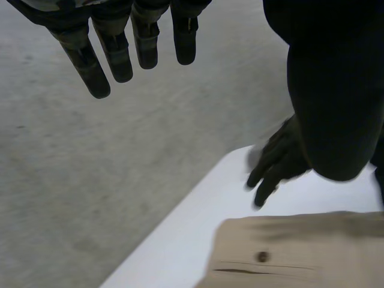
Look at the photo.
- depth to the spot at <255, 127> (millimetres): 1165
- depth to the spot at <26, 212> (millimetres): 522
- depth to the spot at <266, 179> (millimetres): 262
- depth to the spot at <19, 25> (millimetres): 600
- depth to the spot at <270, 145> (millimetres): 292
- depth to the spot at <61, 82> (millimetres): 633
